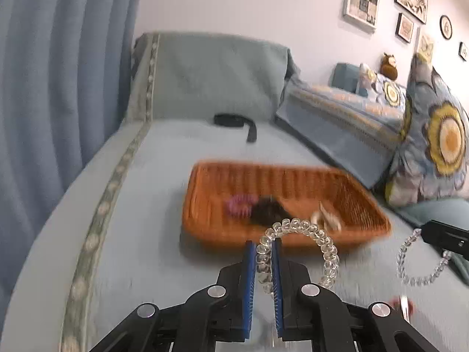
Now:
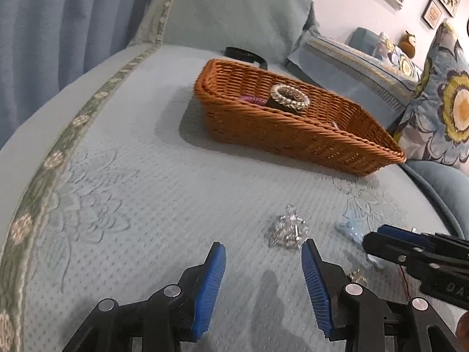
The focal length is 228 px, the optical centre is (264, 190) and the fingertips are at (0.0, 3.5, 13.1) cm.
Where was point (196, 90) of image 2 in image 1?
[184, 220]
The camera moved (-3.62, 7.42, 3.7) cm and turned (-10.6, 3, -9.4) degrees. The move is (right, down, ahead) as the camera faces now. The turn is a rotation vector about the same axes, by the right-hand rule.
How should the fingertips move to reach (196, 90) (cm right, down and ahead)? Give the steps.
Same point in image 1: (184, 220)
Lens distortion: too large to triangulate
Depth by eye ≈ 19.9 cm
Right of the camera ≈ -6.6 cm
Down from the camera ≈ -9.7 cm
Offset = (right, down, depth) - fingertips = (-6.6, -9.7, 19.9) - (0.0, 3.5, 13.1) = (-6.6, -13.2, 6.8) cm
Would the fingertips close on that exact spot? no
